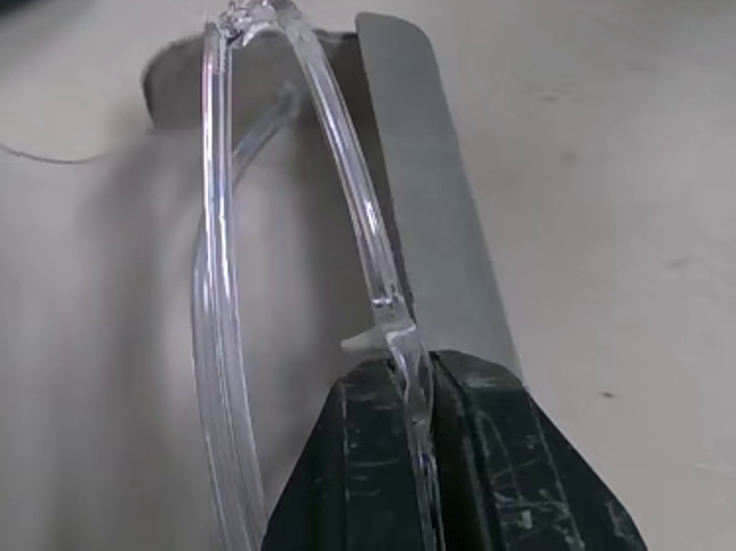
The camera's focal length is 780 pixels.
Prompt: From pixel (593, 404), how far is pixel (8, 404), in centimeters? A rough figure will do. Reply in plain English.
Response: The real-world distance between pixel (593, 404) and pixel (8, 404) is approximately 11 centimeters.

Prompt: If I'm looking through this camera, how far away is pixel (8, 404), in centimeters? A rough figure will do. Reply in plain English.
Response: Pixel (8, 404) is at a depth of 13 centimeters.

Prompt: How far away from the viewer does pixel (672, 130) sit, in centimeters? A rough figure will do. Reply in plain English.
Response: In this image, the depth of pixel (672, 130) is roughly 18 centimeters.

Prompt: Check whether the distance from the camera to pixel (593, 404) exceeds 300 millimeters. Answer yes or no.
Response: no

